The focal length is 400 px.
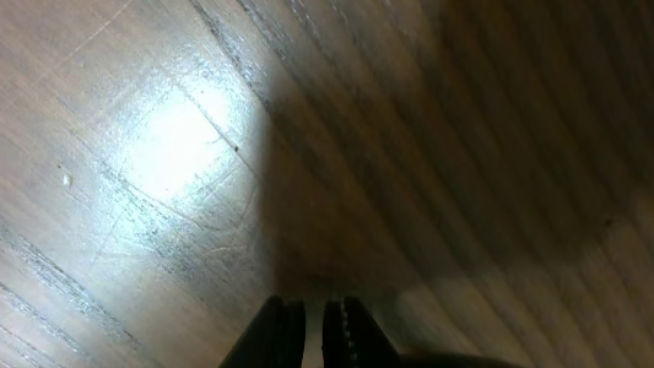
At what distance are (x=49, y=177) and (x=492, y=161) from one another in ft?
0.33

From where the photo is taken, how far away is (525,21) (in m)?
0.07

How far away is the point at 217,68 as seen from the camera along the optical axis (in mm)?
80

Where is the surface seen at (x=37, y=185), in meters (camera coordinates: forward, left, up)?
(0.092, 0.069, 0.000)

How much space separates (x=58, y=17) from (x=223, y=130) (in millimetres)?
39

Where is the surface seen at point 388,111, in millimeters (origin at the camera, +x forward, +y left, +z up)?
(83, -13, 15)

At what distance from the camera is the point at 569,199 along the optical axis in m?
0.09

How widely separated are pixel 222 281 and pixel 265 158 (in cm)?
3.7

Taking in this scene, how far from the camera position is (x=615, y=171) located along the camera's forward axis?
0.09 metres

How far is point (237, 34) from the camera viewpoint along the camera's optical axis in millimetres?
77

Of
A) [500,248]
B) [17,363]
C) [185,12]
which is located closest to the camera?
[185,12]

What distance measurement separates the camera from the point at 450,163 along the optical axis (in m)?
0.09

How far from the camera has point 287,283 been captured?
0.10 m

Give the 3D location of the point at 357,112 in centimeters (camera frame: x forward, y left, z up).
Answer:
(8.3, -0.6, 1.5)

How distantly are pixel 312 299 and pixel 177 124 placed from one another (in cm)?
5.5

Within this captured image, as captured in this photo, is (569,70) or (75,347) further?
(75,347)

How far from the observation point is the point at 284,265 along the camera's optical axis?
0.10 metres

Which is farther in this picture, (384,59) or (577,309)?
(577,309)

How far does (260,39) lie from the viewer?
0.254ft

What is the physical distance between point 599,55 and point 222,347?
0.375ft

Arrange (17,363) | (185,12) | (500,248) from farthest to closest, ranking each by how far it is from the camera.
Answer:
(17,363) > (500,248) > (185,12)

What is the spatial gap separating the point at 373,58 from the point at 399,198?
1.24 inches

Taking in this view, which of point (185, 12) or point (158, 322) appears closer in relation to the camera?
point (185, 12)
